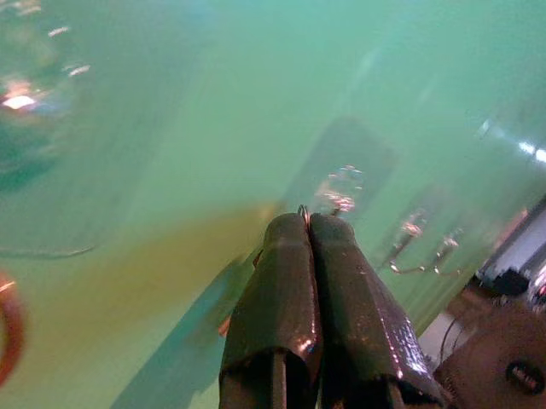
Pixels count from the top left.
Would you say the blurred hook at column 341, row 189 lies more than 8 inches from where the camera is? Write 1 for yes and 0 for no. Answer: 0
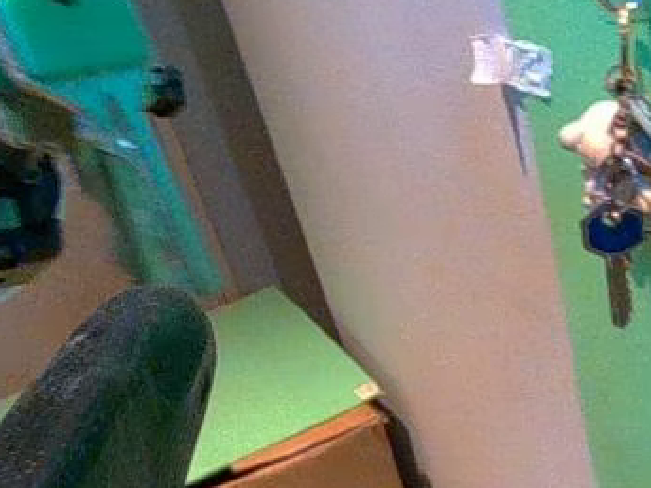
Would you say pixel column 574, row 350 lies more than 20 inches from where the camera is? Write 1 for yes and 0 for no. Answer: 0
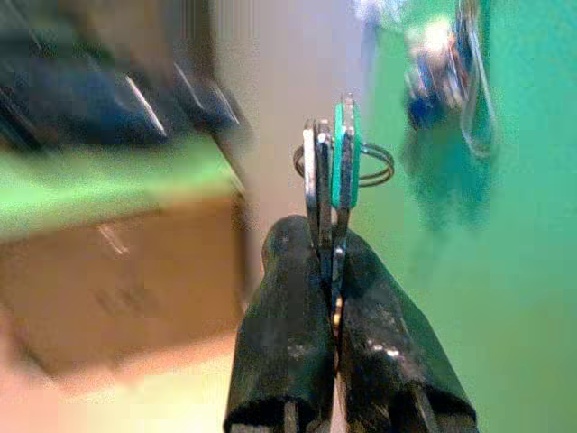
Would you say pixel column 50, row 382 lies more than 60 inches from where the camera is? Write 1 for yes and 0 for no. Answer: 0
